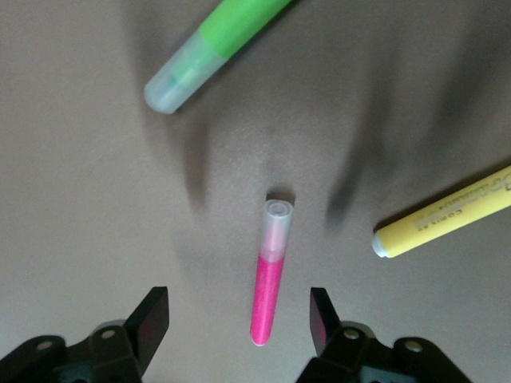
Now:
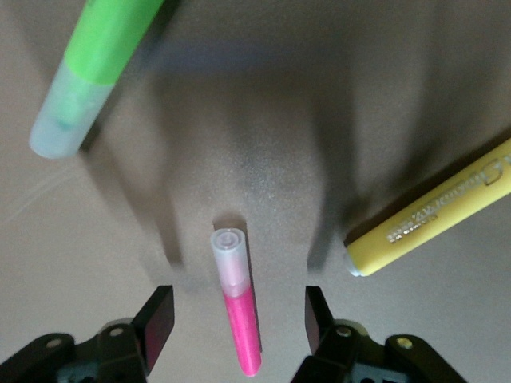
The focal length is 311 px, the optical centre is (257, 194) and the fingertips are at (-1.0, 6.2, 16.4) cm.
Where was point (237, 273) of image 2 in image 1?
[279, 240]
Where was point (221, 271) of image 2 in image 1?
[265, 235]
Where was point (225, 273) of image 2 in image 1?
[268, 237]
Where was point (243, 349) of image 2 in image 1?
[261, 316]
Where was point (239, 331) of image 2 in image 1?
[263, 297]
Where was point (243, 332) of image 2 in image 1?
[266, 299]
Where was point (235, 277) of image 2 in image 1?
[275, 243]
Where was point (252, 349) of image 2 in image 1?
[268, 317]
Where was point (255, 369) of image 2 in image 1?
[264, 339]
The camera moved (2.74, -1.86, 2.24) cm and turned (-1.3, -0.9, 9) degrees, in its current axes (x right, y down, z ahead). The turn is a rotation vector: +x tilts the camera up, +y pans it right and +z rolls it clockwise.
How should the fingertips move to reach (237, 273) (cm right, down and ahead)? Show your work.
Same point in image 1: (279, 240)
Lens distortion: small
With the camera's turn undone = (279, 240) rotated by (1.3, 0.9, -9) degrees = (290, 229)
Shift in x = 290 - 237 = 53 px
Pixels from centre = 290 - 257 = 33 px
Depth = (focal length · move right - pixels from centre · move ahead) / shift = (311 · 2.74 - 33 · 2.24) / 53 = (852.14 - 73.92) / 53 = 778.22 / 53 = 14.7 cm
Right of the camera = (x - centre x) · depth / focal length = (237 - 257) · 14.7 / 311 = -0.9 cm
Down from the camera = (y - centre y) · depth / focal length = (273 - 194) · 14.7 / 311 = 3.7 cm
Offset = (right, down, depth) - fingertips = (-0.9, 3.7, 14.7) - (-1.0, 6.2, 16.4) = (0.1, -2.5, -1.7) cm
Between the fingers? no
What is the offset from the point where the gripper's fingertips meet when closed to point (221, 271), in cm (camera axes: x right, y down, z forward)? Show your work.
Same point in image 1: (265, 235)
Lens distortion: small
With the camera's turn undone = (265, 235) rotated by (1.3, 0.9, -9) degrees = (276, 226)
Shift in x = 276 - 221 = 55 px
Pixels from centre = 276 - 257 = 19 px
Depth = (focal length · move right - pixels from centre · move ahead) / shift = (311 · 2.74 - 19 · 2.24) / 55 = (852.14 - 42.56) / 55 = 809.58 / 55 = 14.7 cm
Right of the camera = (x - centre x) · depth / focal length = (221 - 257) · 14.7 / 311 = -1.7 cm
Down from the camera = (y - centre y) · depth / focal length = (271 - 194) · 14.7 / 311 = 3.6 cm
Offset = (right, down, depth) - fingertips = (-1.7, 3.6, 14.7) - (-1.0, 6.2, 16.4) = (-0.7, -2.6, -1.7) cm
Between the fingers? no
